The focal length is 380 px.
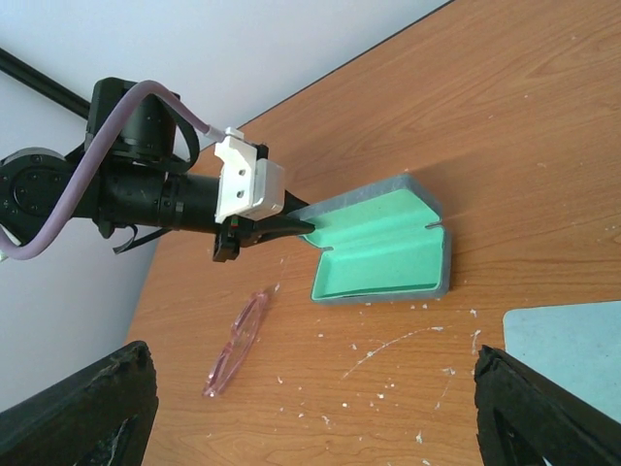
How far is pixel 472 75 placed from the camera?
435 mm

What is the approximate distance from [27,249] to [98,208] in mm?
114

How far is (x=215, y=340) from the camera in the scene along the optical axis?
1.801 ft

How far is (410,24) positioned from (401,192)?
39.3cm

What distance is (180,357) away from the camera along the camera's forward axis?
59.0 centimetres

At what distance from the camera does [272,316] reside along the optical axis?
488 mm

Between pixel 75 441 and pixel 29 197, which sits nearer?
pixel 75 441

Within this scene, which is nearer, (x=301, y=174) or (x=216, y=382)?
(x=216, y=382)

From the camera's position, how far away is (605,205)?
0.288m

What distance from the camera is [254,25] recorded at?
63.0 cm

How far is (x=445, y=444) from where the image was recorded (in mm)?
292

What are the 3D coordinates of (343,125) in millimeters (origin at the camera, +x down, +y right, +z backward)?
(-155, 50, -560)

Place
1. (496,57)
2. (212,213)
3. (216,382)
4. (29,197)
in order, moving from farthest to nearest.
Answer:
(216,382) → (496,57) → (212,213) → (29,197)

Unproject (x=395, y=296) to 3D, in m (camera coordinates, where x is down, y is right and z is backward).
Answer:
(0.062, 0.081, -0.362)

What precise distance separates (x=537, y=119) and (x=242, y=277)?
421 mm

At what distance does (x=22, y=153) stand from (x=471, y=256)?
15.00 inches

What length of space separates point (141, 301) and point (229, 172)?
1.860ft

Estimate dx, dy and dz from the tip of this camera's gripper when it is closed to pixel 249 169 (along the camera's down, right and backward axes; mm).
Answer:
(-82, -50, -210)

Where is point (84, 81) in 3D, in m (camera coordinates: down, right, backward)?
(-0.315, -0.473, -0.788)

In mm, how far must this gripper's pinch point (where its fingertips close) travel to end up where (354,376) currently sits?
300

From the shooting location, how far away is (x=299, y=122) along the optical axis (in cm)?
65.2

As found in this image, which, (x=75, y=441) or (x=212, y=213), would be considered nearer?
(x=75, y=441)

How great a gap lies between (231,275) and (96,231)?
41.2cm

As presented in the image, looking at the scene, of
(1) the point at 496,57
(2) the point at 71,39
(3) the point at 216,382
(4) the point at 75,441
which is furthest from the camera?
(2) the point at 71,39

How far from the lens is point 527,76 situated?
1.261 ft

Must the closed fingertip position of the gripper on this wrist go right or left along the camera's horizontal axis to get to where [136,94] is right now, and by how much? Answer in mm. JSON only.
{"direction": "left", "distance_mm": 120}

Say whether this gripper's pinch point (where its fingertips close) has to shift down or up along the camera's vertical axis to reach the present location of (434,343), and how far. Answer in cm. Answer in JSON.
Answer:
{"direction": "down", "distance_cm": 6.6}
